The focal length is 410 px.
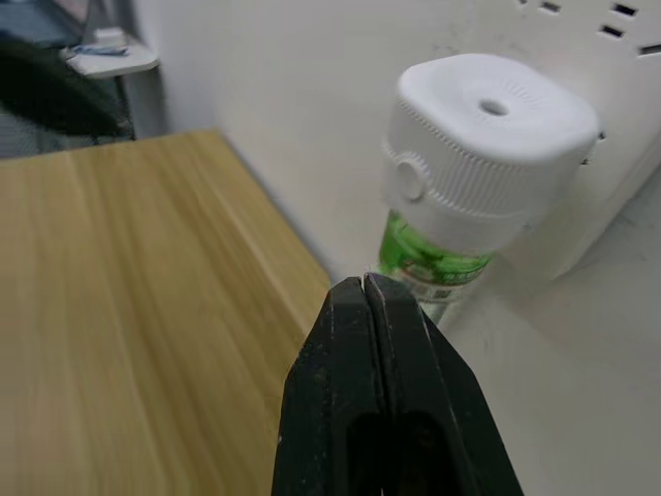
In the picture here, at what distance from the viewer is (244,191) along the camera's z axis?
0.515 meters

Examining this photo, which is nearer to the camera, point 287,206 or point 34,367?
point 34,367

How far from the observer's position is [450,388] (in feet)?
0.205

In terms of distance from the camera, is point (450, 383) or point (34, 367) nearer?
point (450, 383)

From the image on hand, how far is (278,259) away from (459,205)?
0.332 m

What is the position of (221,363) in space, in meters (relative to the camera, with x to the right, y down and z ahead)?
(-0.091, 0.096, 0.337)

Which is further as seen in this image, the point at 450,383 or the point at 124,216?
the point at 124,216

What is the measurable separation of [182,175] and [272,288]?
231mm

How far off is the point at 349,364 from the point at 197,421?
0.280 meters

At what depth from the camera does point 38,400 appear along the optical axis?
294 millimetres

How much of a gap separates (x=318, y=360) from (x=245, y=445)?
26.7 cm

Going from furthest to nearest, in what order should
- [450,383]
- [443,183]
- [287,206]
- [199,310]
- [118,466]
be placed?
[287,206]
[199,310]
[118,466]
[443,183]
[450,383]

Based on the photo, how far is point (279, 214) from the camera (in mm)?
486

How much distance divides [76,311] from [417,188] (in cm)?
34.8

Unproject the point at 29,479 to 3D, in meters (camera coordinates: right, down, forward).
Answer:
(-0.195, 0.149, 0.259)

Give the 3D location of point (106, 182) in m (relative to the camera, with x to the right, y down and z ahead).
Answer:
(-0.279, -0.082, 0.501)

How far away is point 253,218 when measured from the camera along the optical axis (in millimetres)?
476

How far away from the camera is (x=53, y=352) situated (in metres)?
0.322

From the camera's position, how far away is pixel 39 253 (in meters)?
0.396

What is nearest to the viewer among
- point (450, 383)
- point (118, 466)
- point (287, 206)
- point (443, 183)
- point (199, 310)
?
point (450, 383)

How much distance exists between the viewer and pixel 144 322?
35.3cm

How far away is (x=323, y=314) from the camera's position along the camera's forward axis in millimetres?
77
